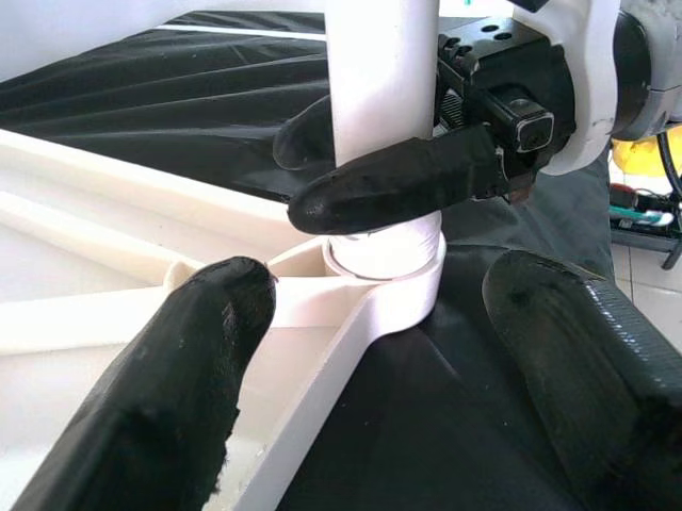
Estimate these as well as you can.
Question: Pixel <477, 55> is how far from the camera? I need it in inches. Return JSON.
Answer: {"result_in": 6}

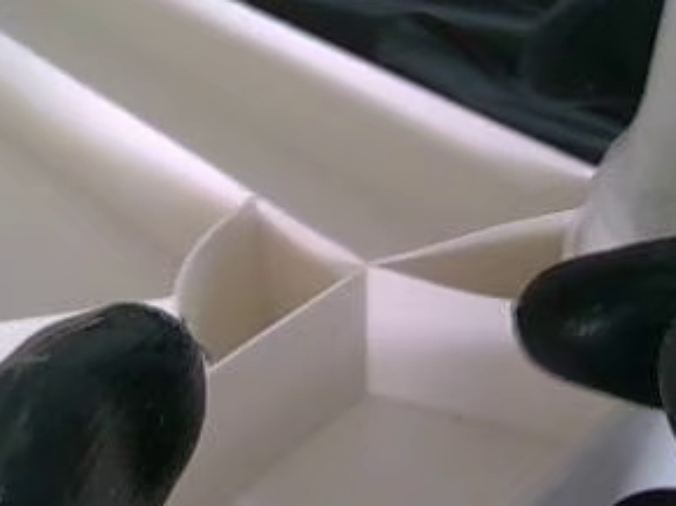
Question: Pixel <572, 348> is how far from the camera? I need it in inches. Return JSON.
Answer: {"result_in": 5}

